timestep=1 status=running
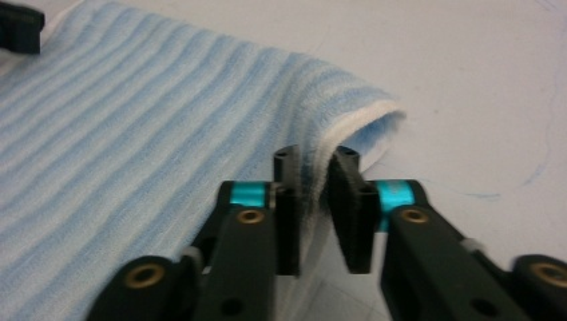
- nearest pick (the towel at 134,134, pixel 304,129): Pixel 304,129.
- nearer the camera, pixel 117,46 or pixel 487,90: Pixel 487,90.
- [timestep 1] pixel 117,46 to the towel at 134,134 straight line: 3.8 in.
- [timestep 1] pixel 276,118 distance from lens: 5.6 in.
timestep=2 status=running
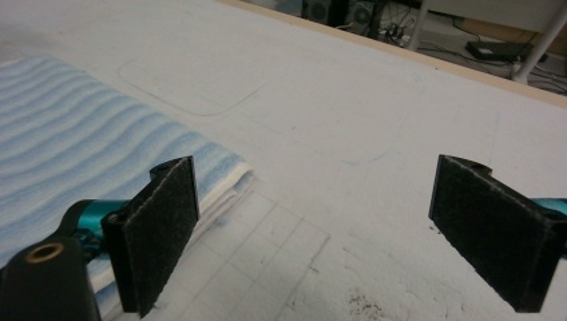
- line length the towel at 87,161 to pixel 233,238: 5.0 in.
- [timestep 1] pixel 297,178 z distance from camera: 3.2 in.
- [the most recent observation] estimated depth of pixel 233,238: 6.7 in.
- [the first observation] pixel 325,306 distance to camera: 4.1 in.
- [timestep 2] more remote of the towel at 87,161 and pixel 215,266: The towel at 87,161.
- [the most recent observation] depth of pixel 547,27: 53.9 in.
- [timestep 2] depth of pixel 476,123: 10.2 in.
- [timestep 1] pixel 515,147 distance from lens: 5.2 in.
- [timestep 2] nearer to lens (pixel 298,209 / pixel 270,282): Pixel 270,282.
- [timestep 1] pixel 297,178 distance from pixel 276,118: 2.6 in.
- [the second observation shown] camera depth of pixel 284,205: 7.4 in.
